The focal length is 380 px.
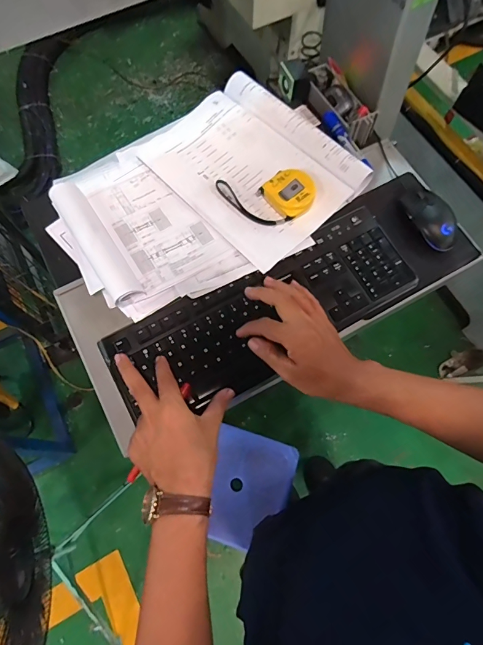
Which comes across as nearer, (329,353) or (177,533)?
(177,533)

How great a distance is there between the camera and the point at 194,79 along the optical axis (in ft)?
7.907

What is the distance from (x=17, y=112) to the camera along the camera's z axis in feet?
7.173

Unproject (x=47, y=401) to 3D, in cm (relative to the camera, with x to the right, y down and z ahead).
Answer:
(-79.8, 32.4, 157.1)

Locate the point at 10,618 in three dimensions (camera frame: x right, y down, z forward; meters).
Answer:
(-0.315, 0.404, 0.522)

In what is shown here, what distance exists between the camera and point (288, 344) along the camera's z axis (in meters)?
0.454

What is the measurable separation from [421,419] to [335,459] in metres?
1.187

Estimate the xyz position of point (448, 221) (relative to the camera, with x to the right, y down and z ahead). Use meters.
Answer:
(0.318, -0.155, 0.587)

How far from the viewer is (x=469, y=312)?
161.4 centimetres

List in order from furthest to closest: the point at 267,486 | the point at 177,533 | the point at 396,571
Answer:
the point at 267,486
the point at 177,533
the point at 396,571

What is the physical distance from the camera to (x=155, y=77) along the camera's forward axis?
8.096 ft

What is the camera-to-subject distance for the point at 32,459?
4.831 feet

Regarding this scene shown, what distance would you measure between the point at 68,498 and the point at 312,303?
4.605 ft

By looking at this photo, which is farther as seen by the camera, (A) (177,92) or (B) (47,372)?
(A) (177,92)

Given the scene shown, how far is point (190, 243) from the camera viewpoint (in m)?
0.572

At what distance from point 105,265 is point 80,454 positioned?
127.4 cm

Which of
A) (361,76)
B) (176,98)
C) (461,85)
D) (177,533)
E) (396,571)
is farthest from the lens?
(176,98)

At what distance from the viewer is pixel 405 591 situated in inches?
9.93

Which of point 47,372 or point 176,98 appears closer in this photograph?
point 47,372

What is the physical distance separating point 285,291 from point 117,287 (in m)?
0.222

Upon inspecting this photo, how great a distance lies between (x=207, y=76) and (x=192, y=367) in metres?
2.480

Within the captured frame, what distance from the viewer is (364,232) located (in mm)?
582

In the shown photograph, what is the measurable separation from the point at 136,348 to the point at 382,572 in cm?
37.2
